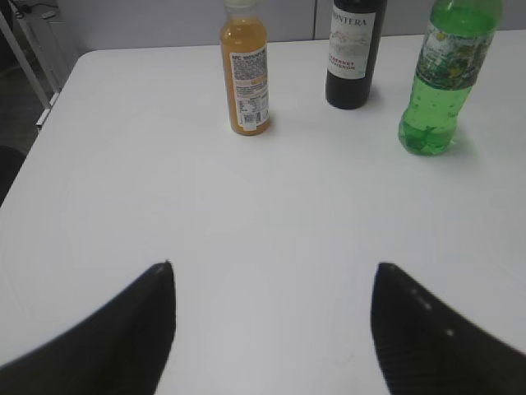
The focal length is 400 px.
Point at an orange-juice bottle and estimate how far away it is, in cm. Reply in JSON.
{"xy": [243, 33], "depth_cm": 43.8}
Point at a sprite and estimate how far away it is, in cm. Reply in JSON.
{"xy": [463, 25], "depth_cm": 36.9}
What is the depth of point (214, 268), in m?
0.398
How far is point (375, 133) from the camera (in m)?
0.538
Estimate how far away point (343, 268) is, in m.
0.398
